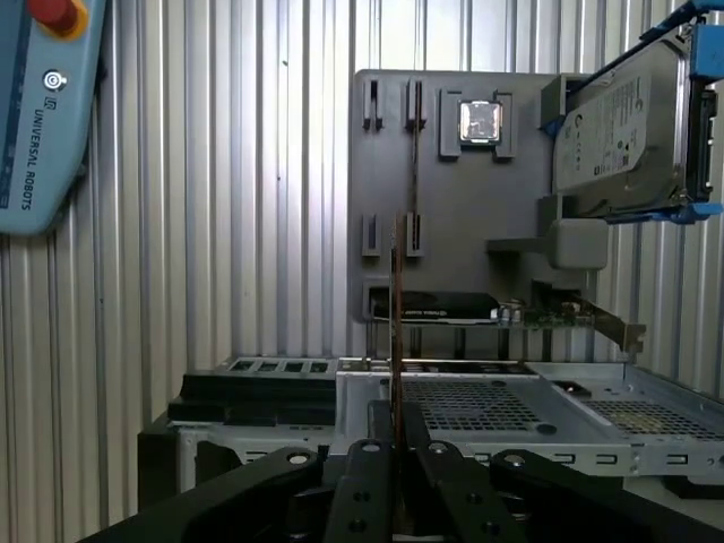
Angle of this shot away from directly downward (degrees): 2°
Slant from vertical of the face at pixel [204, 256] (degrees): 90°
